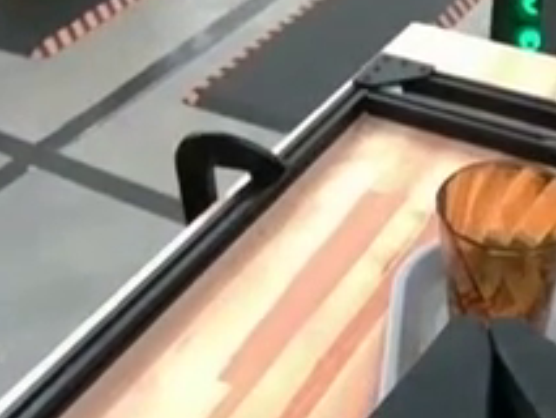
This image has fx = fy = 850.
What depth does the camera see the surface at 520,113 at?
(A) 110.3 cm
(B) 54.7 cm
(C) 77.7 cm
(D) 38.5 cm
(C)
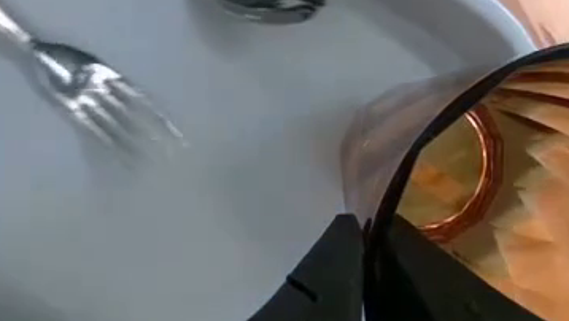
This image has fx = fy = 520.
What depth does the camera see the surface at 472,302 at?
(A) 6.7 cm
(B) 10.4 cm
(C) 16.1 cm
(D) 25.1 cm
(A)
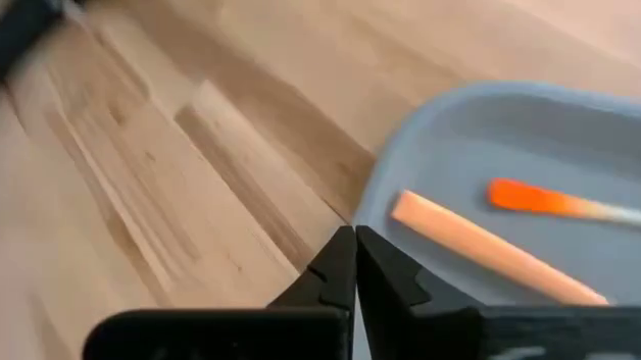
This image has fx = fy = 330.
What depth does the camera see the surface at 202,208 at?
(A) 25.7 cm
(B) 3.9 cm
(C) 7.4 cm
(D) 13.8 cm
(A)
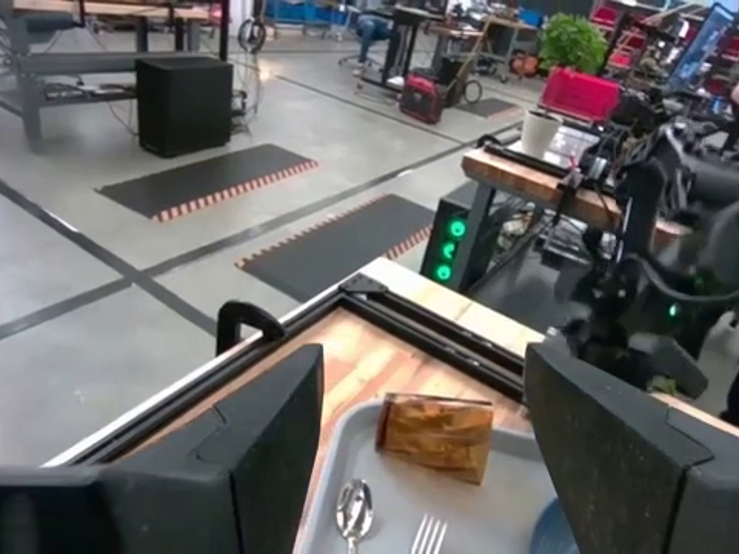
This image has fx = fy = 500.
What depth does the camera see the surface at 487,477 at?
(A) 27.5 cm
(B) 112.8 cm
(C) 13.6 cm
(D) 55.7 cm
(D)
